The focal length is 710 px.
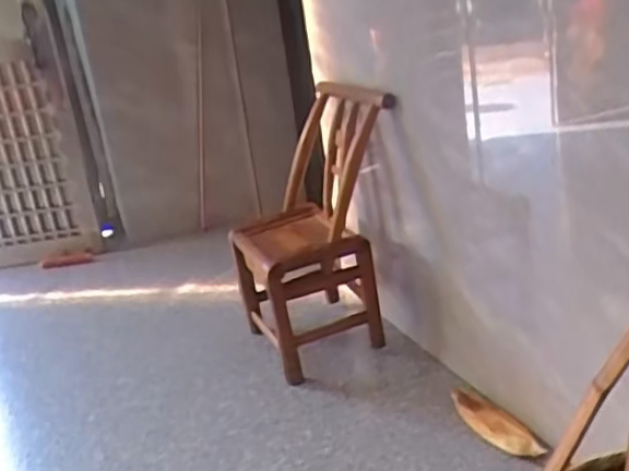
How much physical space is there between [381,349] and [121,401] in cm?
60.7

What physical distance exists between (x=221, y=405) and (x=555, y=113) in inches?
58.16

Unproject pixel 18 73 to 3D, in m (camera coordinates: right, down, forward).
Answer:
(-0.871, -0.476, 2.087)

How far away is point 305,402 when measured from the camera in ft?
4.988

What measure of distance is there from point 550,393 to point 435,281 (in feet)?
1.343

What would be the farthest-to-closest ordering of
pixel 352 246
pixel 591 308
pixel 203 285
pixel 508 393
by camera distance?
pixel 203 285
pixel 352 246
pixel 508 393
pixel 591 308

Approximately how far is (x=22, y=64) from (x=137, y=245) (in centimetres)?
69.0

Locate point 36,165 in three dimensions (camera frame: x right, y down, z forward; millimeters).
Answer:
(-880, -223, 2249)

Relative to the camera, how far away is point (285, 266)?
4.967 feet

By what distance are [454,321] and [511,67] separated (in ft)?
3.732

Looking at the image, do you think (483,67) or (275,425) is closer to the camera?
(275,425)

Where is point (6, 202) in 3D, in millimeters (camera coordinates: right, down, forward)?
(-1006, -109, 2319)

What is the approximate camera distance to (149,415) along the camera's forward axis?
5.125 feet

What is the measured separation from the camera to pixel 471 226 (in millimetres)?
1488

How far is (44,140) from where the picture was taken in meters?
2.186

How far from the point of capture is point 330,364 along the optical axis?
159.6 centimetres

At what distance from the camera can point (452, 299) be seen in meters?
1.493

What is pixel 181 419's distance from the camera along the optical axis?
1.523 meters

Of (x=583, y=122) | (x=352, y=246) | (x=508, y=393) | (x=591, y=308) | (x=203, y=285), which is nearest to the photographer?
(x=591, y=308)

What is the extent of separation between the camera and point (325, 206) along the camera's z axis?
1710 mm

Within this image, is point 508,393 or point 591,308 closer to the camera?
point 591,308

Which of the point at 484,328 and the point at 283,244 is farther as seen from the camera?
the point at 283,244

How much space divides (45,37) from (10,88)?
0.619ft
